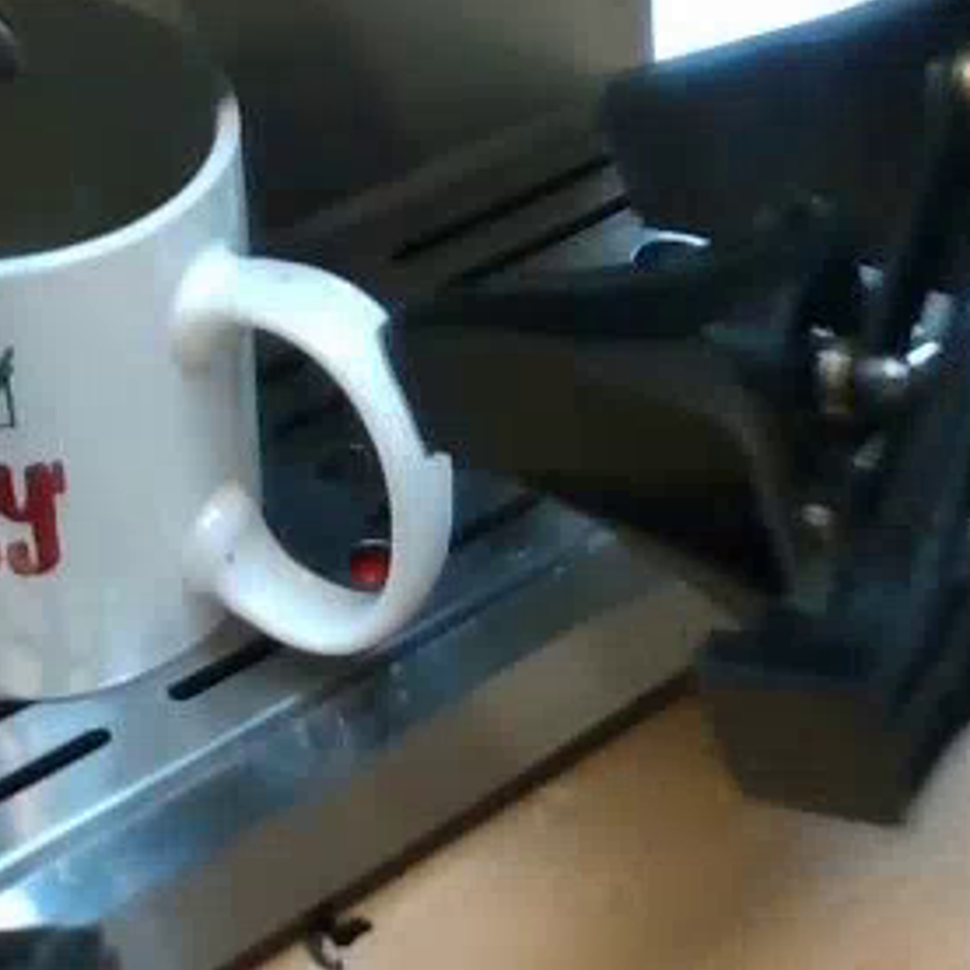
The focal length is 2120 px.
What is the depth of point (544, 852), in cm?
42.8
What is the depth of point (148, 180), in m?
0.33
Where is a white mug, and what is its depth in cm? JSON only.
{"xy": [106, 295], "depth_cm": 31.5}
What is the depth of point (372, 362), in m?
0.32
